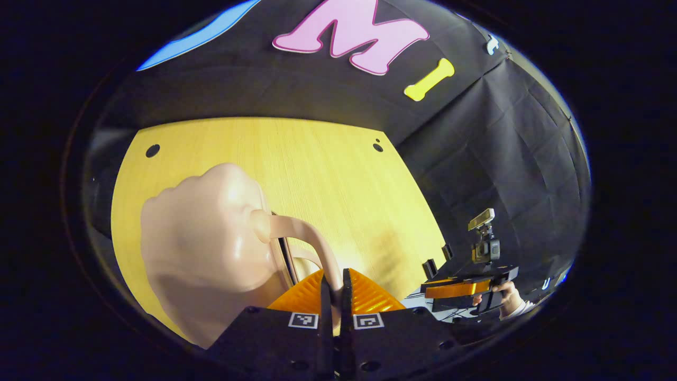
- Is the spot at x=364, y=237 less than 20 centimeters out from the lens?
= no
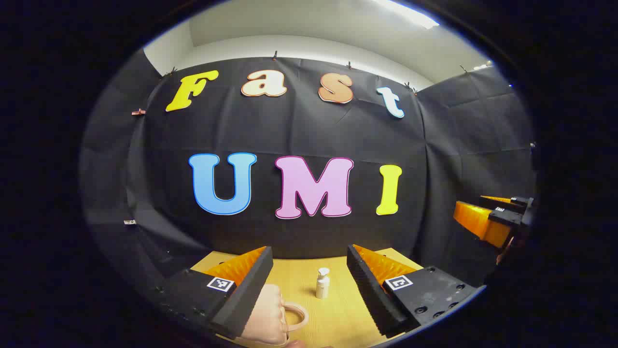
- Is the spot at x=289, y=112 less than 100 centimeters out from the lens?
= yes
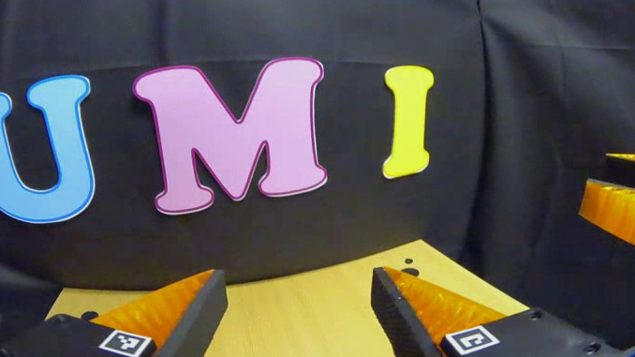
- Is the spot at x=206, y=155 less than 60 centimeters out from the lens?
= yes
